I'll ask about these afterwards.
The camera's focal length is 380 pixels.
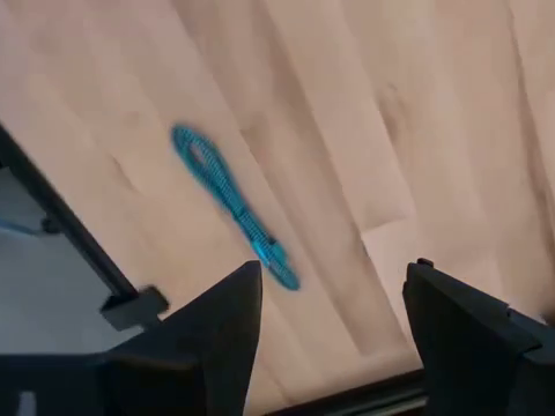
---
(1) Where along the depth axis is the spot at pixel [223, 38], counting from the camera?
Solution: 239 millimetres
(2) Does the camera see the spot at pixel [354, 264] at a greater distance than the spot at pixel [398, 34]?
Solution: Yes
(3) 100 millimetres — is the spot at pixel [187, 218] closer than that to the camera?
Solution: No
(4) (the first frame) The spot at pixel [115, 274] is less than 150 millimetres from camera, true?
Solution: No
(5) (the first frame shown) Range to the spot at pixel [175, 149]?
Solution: 271 millimetres
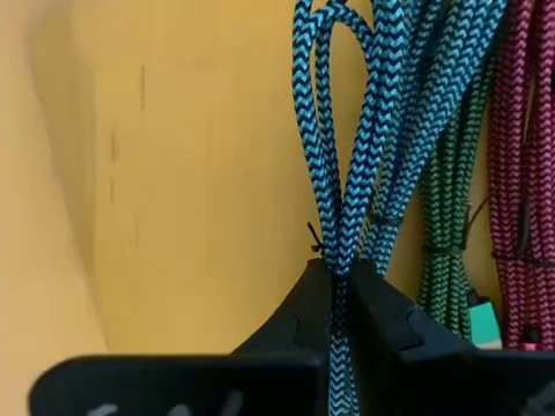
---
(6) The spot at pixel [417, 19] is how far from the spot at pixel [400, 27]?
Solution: 36 millimetres
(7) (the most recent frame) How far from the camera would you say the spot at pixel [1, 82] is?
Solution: 128 millimetres
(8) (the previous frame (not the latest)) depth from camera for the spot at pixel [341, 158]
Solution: 272 millimetres
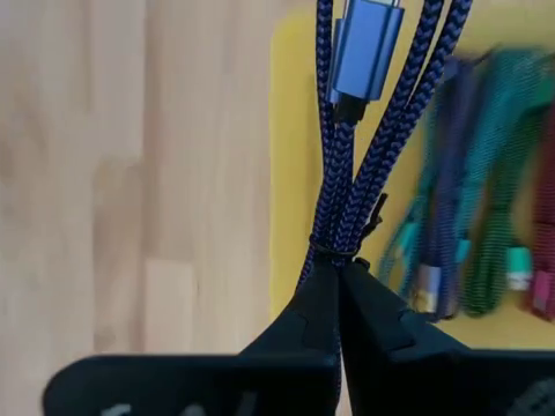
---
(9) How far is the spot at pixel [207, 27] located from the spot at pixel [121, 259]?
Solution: 200 millimetres
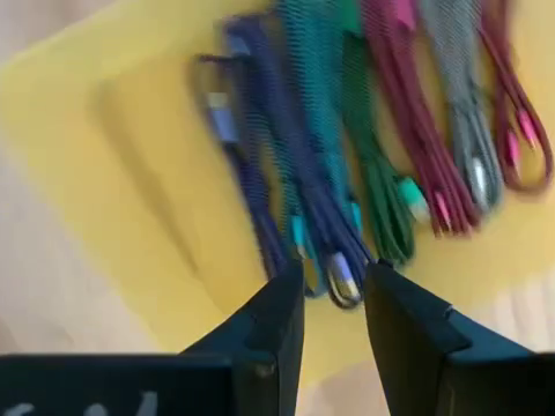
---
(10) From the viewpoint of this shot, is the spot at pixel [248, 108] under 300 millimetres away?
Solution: Yes
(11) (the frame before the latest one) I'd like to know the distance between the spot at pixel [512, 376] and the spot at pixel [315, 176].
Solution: 241 millimetres
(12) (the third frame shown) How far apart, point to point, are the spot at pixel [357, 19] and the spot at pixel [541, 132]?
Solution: 201 millimetres
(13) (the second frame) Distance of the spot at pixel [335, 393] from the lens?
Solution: 97 millimetres
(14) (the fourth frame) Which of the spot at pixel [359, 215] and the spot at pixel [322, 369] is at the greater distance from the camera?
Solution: The spot at pixel [322, 369]
